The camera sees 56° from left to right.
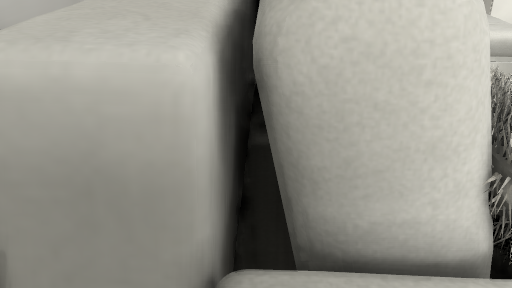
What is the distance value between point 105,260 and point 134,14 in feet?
0.670

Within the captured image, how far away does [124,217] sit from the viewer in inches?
13.19

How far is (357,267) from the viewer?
40.5 centimetres

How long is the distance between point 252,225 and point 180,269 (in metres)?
0.396

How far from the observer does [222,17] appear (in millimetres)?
462

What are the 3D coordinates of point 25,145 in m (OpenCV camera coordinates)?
(-0.151, 0.001, 0.315)

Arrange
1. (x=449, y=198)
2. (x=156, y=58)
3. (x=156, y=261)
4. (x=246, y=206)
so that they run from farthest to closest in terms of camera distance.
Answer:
(x=246, y=206)
(x=449, y=198)
(x=156, y=261)
(x=156, y=58)

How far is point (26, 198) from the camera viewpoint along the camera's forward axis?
0.331 meters

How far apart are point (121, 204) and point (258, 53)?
155mm

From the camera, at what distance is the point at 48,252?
0.349 m

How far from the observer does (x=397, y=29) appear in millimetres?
327

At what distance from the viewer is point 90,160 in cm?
31.8

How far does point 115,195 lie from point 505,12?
331.8 centimetres

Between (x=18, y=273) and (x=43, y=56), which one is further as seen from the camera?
(x=18, y=273)

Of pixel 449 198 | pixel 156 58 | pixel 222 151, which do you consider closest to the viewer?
pixel 156 58

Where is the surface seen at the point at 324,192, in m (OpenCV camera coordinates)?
(0.054, 0.039, 0.384)

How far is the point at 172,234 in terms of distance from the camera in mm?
340

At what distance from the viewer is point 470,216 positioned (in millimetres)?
392

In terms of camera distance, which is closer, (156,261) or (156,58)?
(156,58)

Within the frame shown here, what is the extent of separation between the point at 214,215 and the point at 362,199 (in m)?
0.117

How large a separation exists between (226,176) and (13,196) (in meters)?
0.212

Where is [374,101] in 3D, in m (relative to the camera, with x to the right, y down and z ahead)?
(0.084, -0.030, 0.343)

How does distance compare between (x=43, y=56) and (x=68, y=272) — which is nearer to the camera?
(x=43, y=56)
